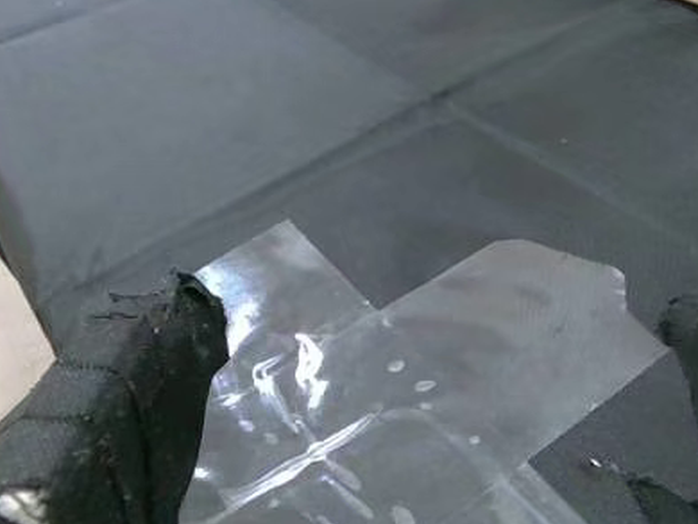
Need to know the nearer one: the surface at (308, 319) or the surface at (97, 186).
surface at (308, 319)

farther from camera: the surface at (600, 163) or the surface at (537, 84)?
surface at (537, 84)

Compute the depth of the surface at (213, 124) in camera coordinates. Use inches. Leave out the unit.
11.2

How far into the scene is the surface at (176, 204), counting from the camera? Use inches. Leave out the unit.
9.9

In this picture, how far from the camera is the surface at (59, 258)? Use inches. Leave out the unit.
9.5

